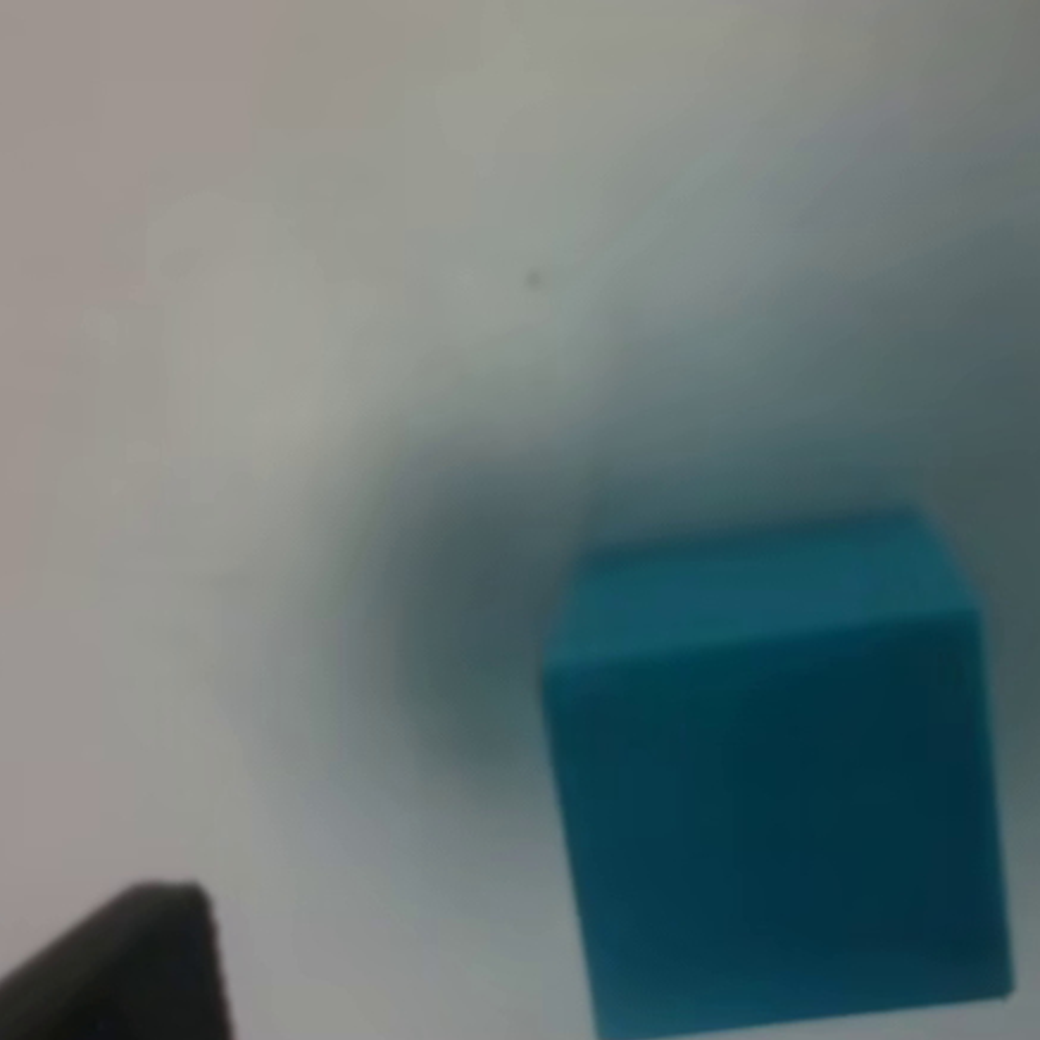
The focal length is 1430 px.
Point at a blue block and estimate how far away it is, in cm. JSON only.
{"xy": [769, 724], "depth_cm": 12.4}
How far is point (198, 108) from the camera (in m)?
0.141
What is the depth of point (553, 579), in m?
0.151
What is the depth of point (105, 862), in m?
0.157
